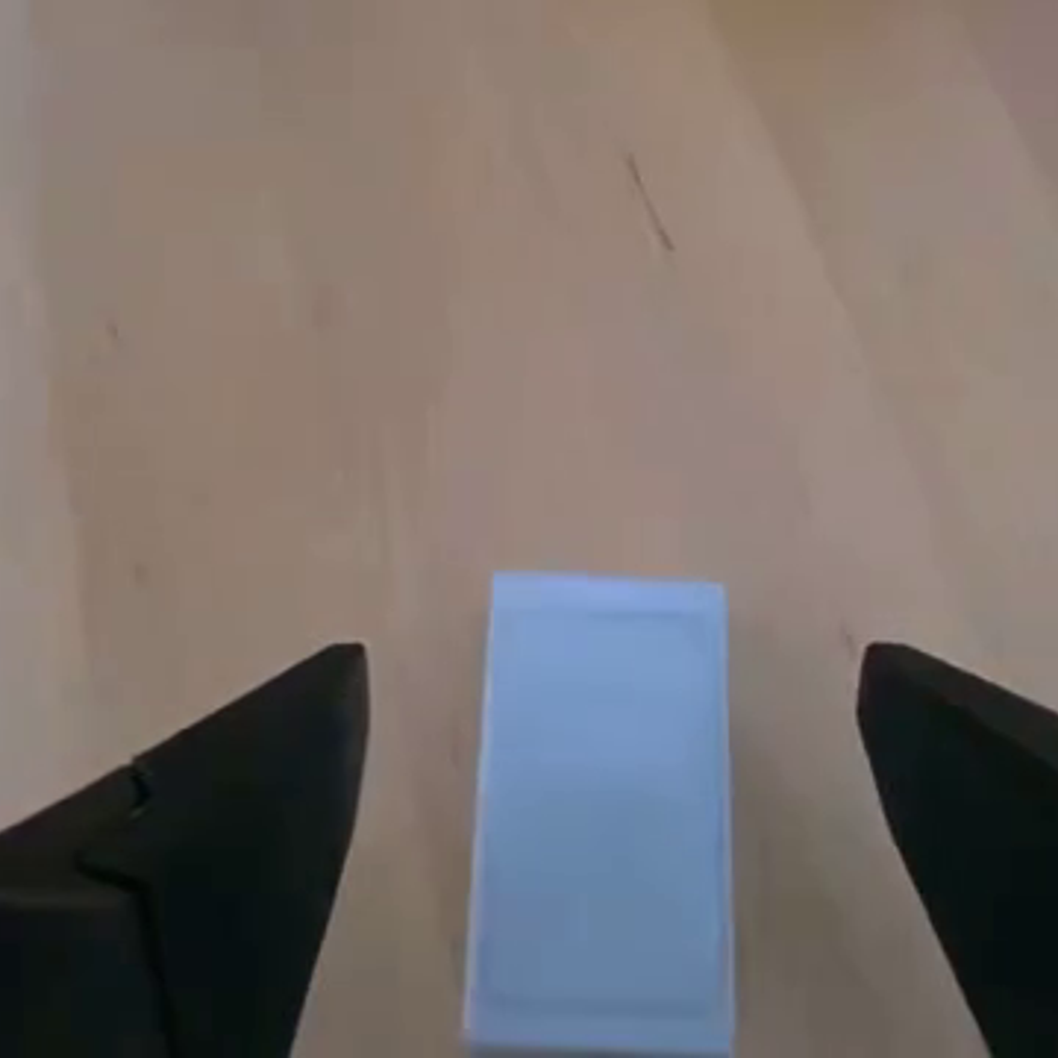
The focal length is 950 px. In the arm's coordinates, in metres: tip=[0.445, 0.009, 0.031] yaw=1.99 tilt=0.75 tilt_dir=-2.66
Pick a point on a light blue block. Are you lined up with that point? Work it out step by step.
Light blue block: pixel (603, 953)
Spot straight below the gripper: (623, 723)
Offset right in the image ≈ -0.004 m
Offset up in the image ≈ -0.028 m
Image right, in the arm's axes = (cos(yaw), sin(yaw)) = (cos(1.99), sin(1.99)) = (-0.407, 0.913)
Image up, in the arm's axes = (-sin(yaw), cos(yaw)) = (-0.913, -0.407)
Move = offset right × image right + offset up × image up = -0.004 × (-0.407, 0.913) + (-0.028) × (-0.913, -0.407) = (0.027, 0.008) m
New position = tip + move = (0.445, 0.009) + (0.027, 0.008) = (0.472, 0.017) m
Length of the move = √(0.027² + 0.008²) = 0.028 m
Lined up (within 0.02 m)? 0.028 ≥ 0.02, so no
